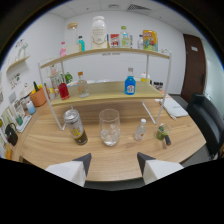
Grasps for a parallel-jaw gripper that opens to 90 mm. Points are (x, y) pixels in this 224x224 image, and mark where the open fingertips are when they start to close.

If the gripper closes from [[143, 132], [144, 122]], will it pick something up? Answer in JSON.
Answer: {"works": true}

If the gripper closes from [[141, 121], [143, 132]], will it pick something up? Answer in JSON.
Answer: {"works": true}

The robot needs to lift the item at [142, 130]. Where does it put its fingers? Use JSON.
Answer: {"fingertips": [[133, 126], [150, 129]]}

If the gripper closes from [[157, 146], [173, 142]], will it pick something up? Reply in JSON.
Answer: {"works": false, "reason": "off_balance"}

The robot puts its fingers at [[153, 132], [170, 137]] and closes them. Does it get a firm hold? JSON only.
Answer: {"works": true}

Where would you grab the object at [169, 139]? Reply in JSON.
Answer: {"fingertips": [[154, 135], [170, 133]]}

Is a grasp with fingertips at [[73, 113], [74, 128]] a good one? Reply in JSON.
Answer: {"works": false, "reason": "blocked"}

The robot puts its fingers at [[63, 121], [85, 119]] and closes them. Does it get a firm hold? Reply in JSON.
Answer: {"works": true}

